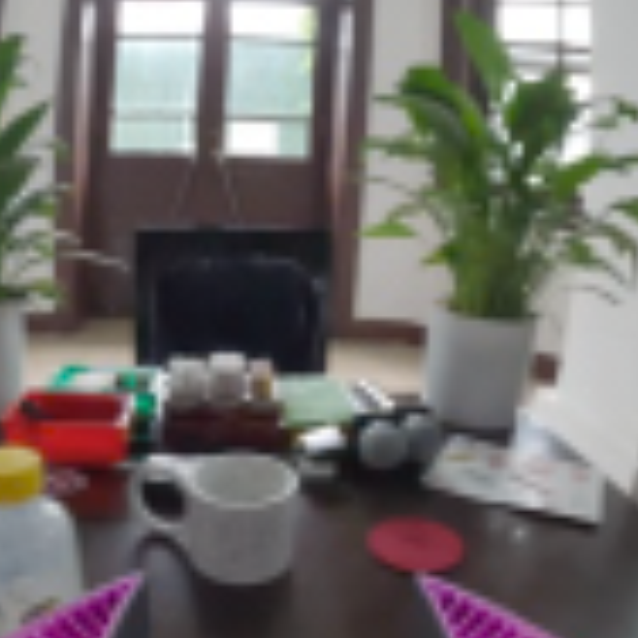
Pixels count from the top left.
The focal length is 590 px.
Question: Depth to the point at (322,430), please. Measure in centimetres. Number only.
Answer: 67.8

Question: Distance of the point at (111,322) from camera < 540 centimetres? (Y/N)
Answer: Y

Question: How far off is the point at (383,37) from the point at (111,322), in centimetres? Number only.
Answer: 251.8

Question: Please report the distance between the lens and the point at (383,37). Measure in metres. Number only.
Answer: 3.300

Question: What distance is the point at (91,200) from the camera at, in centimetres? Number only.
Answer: 360.5

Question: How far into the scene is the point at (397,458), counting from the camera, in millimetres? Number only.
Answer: 644

